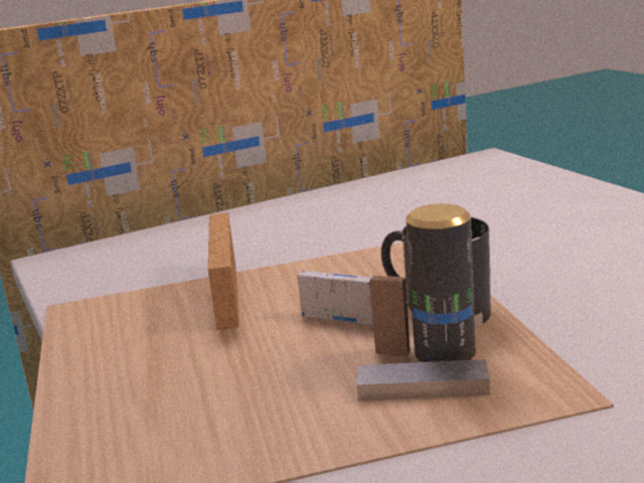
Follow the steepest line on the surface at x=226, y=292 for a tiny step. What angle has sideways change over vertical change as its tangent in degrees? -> 0
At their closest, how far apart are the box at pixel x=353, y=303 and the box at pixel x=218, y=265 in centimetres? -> 6
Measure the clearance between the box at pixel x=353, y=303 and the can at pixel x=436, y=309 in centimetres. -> 6
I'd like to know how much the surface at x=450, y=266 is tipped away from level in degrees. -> 90
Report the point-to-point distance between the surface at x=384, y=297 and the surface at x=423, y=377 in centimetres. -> 9
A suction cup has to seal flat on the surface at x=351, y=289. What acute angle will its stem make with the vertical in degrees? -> 90
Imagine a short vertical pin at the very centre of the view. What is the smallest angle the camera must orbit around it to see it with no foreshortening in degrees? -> 20
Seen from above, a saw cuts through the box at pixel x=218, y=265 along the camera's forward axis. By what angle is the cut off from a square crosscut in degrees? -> 84
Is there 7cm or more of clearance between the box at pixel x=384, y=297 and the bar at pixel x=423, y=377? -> nope
